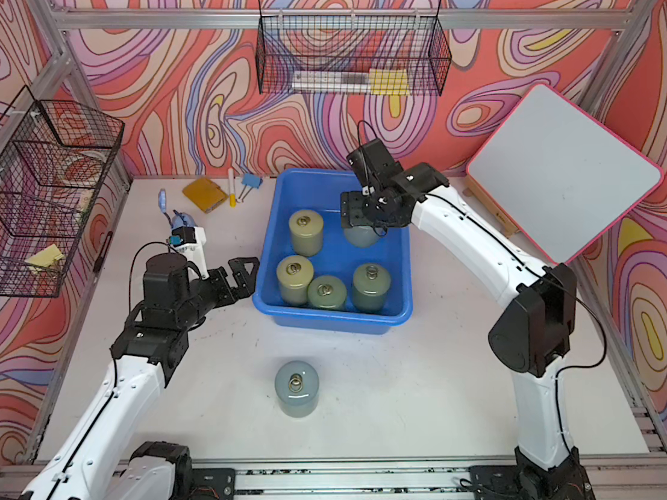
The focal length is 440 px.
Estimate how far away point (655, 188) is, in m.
0.855
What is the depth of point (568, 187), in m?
0.973
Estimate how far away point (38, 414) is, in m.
0.881
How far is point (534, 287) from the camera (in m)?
0.528
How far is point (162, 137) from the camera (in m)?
1.160
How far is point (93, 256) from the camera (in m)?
1.104
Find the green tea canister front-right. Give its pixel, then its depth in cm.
(372, 281), 91.4 cm
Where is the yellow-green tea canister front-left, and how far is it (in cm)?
(294, 272), 91.8 cm
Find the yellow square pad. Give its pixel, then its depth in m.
(204, 193), 1.180 m
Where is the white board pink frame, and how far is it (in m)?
(567, 185), 0.975 m
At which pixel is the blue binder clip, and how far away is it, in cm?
(249, 181), 120.9 cm
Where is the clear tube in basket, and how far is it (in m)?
(347, 81), 0.828 m
